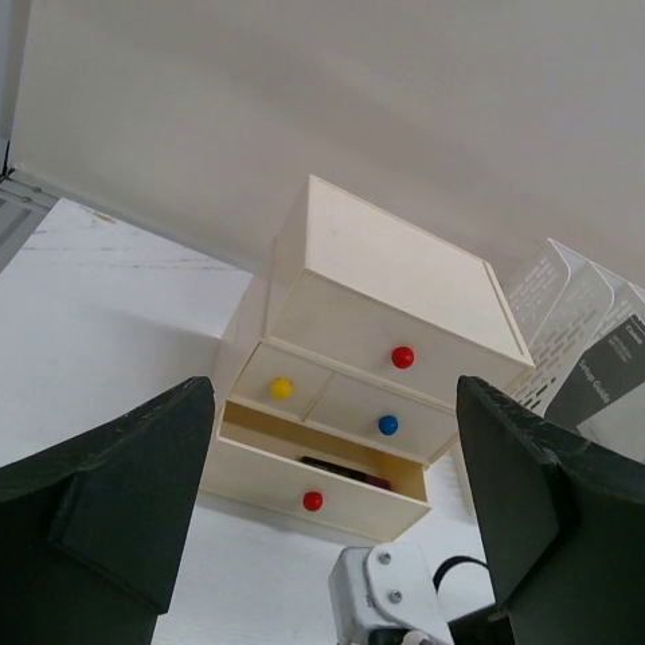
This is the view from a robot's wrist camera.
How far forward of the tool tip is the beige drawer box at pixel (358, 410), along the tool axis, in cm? Looks like 16.9 centimetres.
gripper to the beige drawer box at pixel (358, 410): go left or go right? Should be right.
